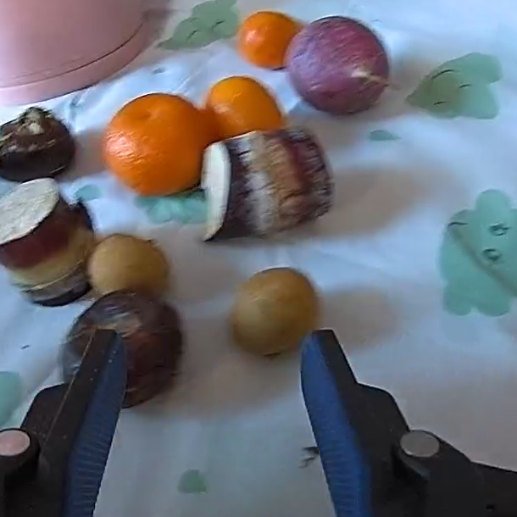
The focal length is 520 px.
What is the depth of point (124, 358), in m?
0.115
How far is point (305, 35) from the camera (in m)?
0.242
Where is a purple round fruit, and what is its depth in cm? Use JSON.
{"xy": [338, 64], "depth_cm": 23.2}
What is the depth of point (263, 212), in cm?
18.2
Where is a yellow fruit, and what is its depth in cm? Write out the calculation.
Position in the image: (276, 310)
Opposite edges: (230, 313), (319, 313)
Apparent size = 319 − 230 = 89 px
Actual size ≈ 2.7 cm
Depth = focal length × actual size / apparent size = 520 × 2.7 / 89 = 15.8 cm
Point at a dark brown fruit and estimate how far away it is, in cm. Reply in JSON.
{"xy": [123, 347], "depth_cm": 11.6}
